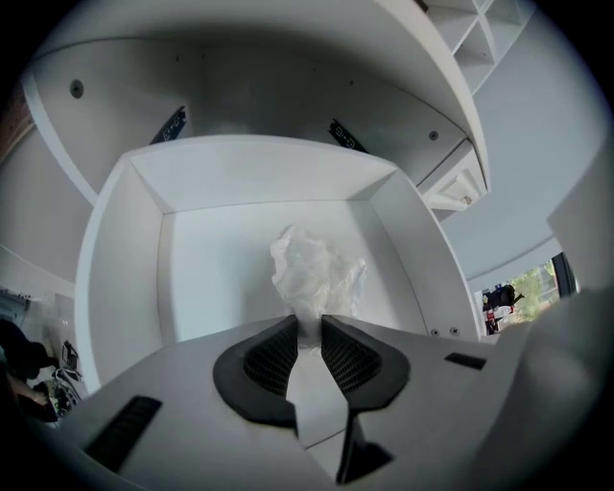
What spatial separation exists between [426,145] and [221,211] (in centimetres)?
39.2

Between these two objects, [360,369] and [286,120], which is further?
[286,120]

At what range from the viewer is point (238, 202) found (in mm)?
194

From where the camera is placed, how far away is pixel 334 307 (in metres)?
0.11

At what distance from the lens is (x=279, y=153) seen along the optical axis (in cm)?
15.3

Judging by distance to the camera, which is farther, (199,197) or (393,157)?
(393,157)

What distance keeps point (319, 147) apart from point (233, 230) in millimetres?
156

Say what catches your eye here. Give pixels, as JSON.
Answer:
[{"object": "open white drawer", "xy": [123, 289]}]

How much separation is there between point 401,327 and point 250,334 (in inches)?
9.62

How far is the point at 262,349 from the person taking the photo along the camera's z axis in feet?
0.20

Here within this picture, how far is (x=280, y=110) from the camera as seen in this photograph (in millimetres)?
401

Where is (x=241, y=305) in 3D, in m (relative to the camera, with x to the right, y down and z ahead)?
(-0.075, 0.070, 0.149)

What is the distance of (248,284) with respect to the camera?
0.16 m

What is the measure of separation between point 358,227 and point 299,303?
194 millimetres

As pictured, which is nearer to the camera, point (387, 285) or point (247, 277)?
point (247, 277)

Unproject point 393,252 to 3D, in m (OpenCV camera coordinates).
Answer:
(0.166, 0.017, 0.257)

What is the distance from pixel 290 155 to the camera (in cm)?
16.0

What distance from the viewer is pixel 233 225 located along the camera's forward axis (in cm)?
18.2
